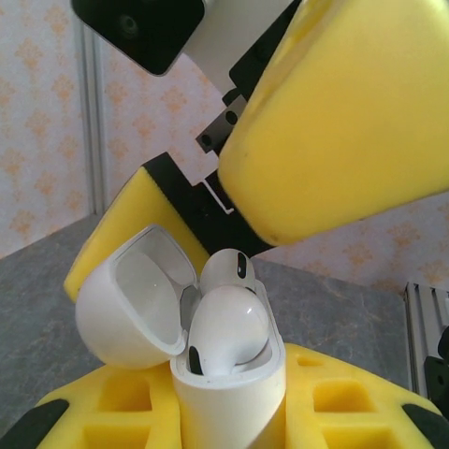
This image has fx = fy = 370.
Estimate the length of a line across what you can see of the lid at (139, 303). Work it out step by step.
Actual span: about 2.0 cm
Endpoints: (103, 262), (182, 352)
Span in the image = sqrt((182 - 103)^2 + (352 - 262)^2) = 120 px
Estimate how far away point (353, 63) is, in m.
0.045
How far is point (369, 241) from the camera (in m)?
0.718
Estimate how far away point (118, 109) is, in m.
0.815
